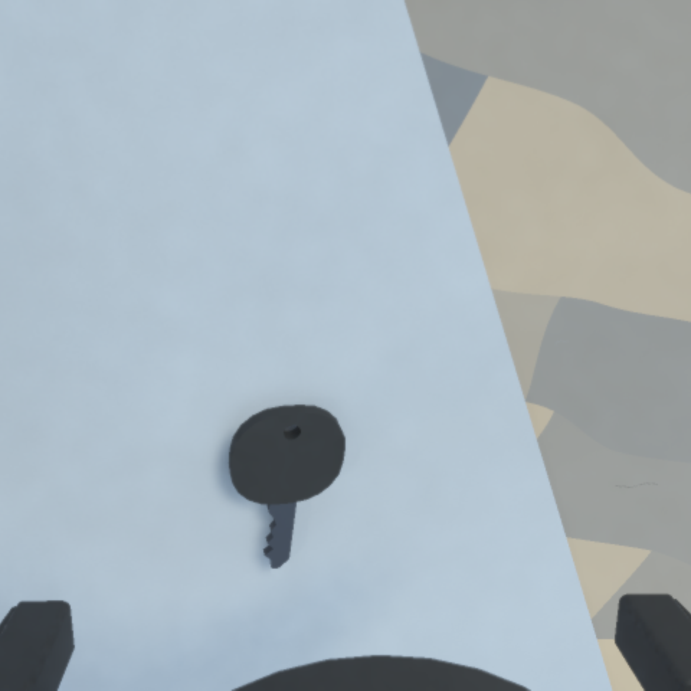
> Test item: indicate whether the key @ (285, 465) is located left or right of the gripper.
Going by the photo, left.
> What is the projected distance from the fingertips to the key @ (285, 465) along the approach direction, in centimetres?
3.3 cm forward.
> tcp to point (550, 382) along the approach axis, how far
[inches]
1.9 in or so.
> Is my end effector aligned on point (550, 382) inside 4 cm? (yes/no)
no
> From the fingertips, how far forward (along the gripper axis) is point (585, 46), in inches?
Approx. 0.9 in.
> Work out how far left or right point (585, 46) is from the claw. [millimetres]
I'd say 45 mm right.
